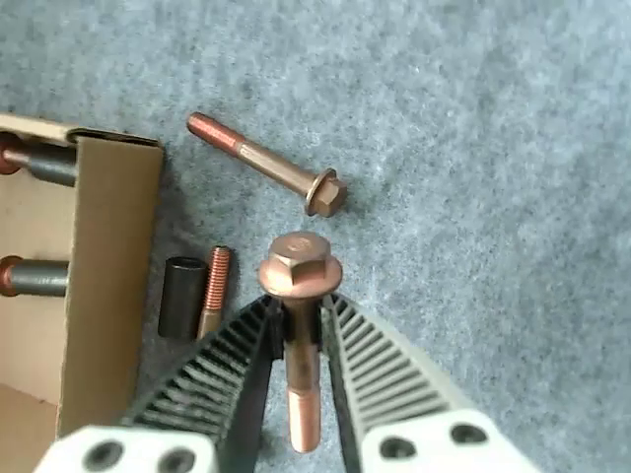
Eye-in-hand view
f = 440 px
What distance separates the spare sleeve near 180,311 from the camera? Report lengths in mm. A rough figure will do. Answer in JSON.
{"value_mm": 194}
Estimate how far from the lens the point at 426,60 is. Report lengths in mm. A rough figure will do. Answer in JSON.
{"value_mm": 167}
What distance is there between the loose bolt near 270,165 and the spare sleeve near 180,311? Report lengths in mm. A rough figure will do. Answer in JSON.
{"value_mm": 75}
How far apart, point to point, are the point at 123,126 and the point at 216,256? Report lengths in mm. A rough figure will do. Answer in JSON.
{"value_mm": 76}
